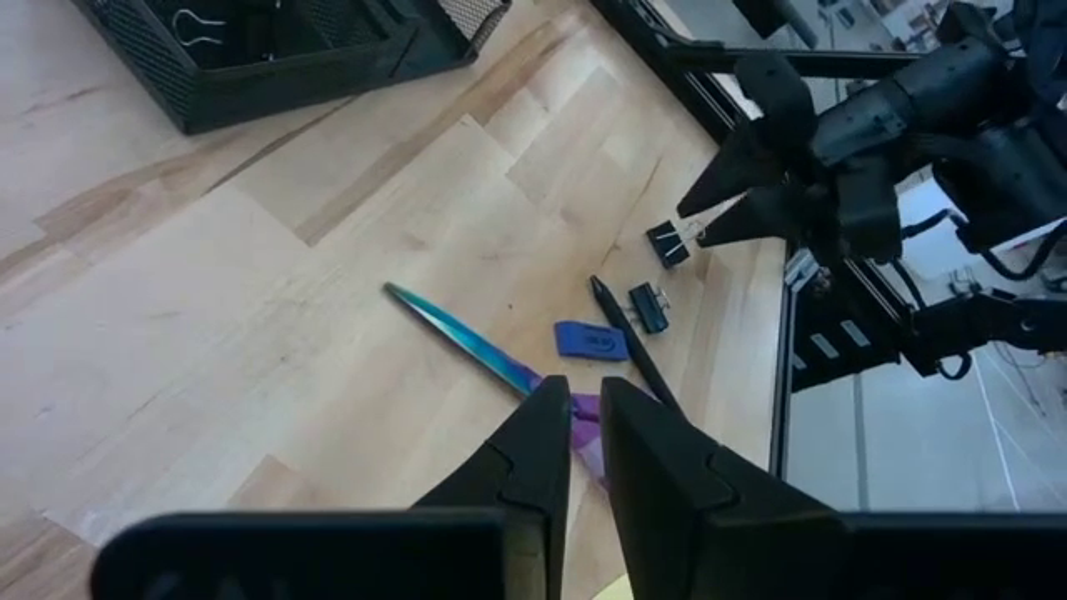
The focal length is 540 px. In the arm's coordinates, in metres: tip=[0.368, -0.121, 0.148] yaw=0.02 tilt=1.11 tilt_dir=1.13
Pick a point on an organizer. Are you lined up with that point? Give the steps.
Organizer: pixel (230, 84)
Spot straight below the gripper: (316, 515)
Gap right in the picture ≈ -0.082 m
Gap up in the picture ≈ 0.152 m
Picture right, in the arm's axes = (cos(yaw), sin(yaw)) = (cos(0.02), sin(0.02)) = (1.000, 0.020)
Picture up, in the arm's axes = (-sin(yaw), cos(yaw)) = (-0.020, 1.000)
Move = gap right * picture right + gap up * picture up = -0.082 * (1.000, 0.020) + 0.152 * (-0.020, 1.000) = (-0.085, 0.150) m
Target = tip + move = (0.368, -0.121) + (-0.085, 0.150) = (0.283, 0.029) m
Distance to move = sqrt((-0.085)^2 + 0.150^2) = 0.172 m
Lined up (within 0.02 m)? 0.172 >= 0.02, so no
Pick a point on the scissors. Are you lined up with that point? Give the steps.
Scissors: pixel (509, 369)
Spot straight below the gripper: (316, 515)
Gap right in the picture ≈ 0.079 m
Gap up in the picture ≈ 0.081 m
Picture right, in the arm's axes = (cos(yaw), sin(yaw)) = (cos(0.02), sin(0.02)) = (1.000, 0.020)
Picture up, in the arm's axes = (-sin(yaw), cos(yaw)) = (-0.020, 1.000)
Move = gap right * picture right + gap up * picture up = 0.079 * (1.000, 0.020) + 0.081 * (-0.020, 1.000) = (0.077, 0.083) m
Target = tip + move = (0.368, -0.121) + (0.077, 0.083) = (0.445, -0.038) m
Distance to move = sqrt(0.077^2 + 0.083^2) = 0.113 m
Lined up (within 0.02 m)? 0.113 >= 0.02, so no
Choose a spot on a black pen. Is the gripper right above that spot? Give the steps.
Black pen: pixel (612, 310)
Spot straight below the gripper: (316, 515)
Gap right in the picture ≈ 0.151 m
Gap up in the picture ≈ 0.142 m
Picture right, in the arm's axes = (cos(yaw), sin(yaw)) = (cos(0.02), sin(0.02)) = (1.000, 0.020)
Picture up, in the arm's axes = (-sin(yaw), cos(yaw)) = (-0.020, 1.000)
Move = gap right * picture right + gap up * picture up = 0.151 * (1.000, 0.020) + 0.142 * (-0.020, 1.000) = (0.148, 0.145) m
Target = tip + move = (0.368, -0.121) + (0.148, 0.145) = (0.516, 0.024) m
Distance to move = sqrt(0.148^2 + 0.145^2) = 0.207 m
Lined up (within 0.02 m)? 0.207 >= 0.02, so no
